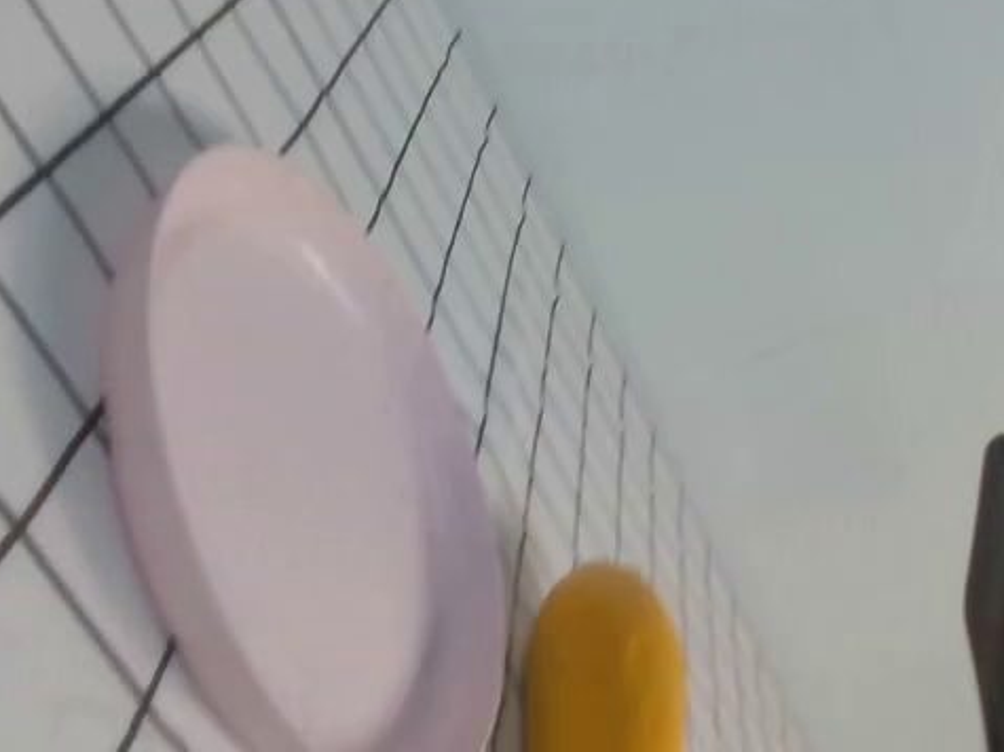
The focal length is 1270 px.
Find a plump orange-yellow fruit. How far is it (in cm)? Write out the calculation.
Pixel: (603, 683)
Opposite edges: (527, 658), (683, 658)
Size in the image = 683 − 527 = 156 px
Real size ≈ 5.7 cm
Depth = focal length × real size / size in the image = 1270 × 5.7 / 156 = 46.4 cm
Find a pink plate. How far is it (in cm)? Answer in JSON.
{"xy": [303, 499], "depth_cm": 35.6}
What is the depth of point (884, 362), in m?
0.809
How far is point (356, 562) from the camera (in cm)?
37.1
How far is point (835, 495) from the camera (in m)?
0.852
